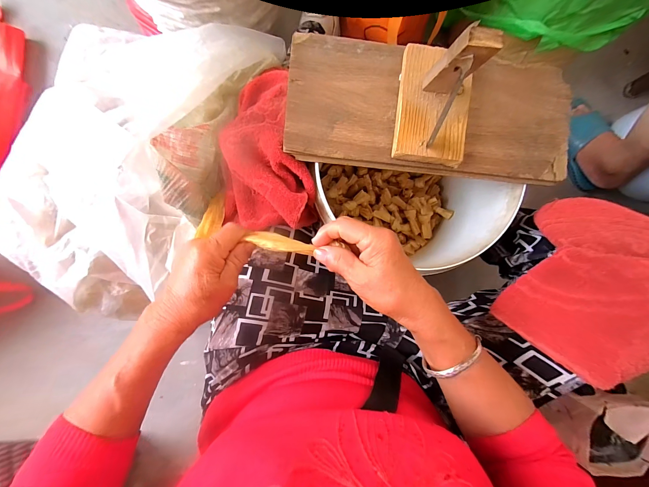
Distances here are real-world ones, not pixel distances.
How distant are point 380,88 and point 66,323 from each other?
2.682ft

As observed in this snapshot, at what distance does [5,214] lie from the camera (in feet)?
1.554

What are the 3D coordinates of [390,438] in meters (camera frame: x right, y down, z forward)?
(0.054, 0.161, 0.232)

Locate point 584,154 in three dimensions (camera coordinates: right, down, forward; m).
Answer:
(0.649, -0.224, 0.704)

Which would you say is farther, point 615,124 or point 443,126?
point 615,124

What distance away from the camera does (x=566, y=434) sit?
0.458 metres

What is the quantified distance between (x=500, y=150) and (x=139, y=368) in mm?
492

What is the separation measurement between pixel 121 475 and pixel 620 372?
51.5 cm

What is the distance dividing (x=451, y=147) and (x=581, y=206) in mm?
202

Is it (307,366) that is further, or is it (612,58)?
(612,58)

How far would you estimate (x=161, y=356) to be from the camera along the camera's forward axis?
0.889 feet

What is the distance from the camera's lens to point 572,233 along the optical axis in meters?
0.348

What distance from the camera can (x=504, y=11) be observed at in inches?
21.38

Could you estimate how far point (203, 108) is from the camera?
1.388 ft

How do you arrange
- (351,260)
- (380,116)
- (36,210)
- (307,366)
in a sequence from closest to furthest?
(351,260), (307,366), (380,116), (36,210)

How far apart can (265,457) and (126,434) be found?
0.534 ft

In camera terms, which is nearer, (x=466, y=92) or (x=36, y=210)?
(x=466, y=92)

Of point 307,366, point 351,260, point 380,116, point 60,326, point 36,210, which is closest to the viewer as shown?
point 351,260

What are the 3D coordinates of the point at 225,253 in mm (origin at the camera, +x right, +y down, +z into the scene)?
(-100, 10, 284)

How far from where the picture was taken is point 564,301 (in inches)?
12.21

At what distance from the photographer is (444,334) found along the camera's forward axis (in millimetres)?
256

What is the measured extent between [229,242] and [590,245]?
1.331 ft

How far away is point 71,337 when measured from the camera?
654mm
